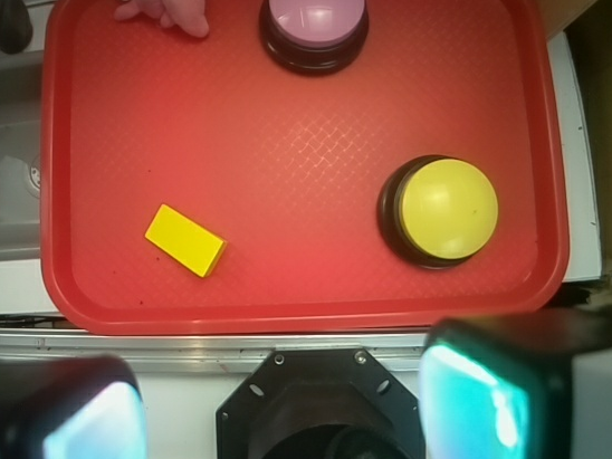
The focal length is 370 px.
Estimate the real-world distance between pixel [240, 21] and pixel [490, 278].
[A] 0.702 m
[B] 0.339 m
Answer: [B]
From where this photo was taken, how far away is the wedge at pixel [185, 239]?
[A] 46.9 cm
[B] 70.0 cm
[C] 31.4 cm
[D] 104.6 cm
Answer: [C]
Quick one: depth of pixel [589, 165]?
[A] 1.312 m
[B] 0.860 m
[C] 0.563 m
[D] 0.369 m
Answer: [D]
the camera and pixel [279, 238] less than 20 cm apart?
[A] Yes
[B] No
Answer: [B]
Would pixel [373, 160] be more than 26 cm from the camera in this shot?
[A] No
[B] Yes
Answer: [B]
